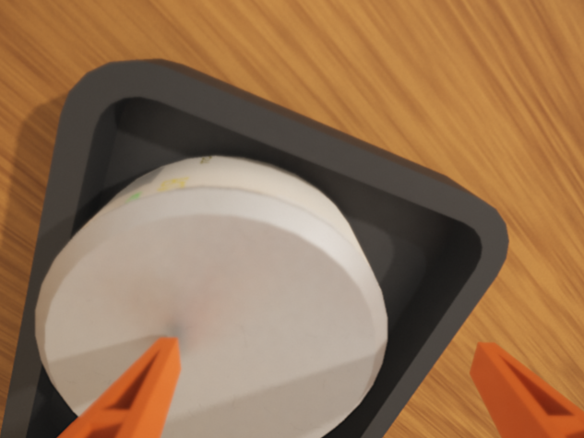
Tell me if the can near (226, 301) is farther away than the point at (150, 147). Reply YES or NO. NO.
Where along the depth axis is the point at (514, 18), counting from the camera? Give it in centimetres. I'd estimate 10.1 centimetres.
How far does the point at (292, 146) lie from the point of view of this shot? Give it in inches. Close to 3.5 inches.
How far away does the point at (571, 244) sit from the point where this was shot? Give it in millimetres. The camera is 130 millimetres from the point at (571, 244).
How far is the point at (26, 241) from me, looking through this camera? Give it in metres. The camera is 0.116 metres from the point at (26, 241).
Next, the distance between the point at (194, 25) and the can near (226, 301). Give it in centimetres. I'd say 6.9 centimetres.
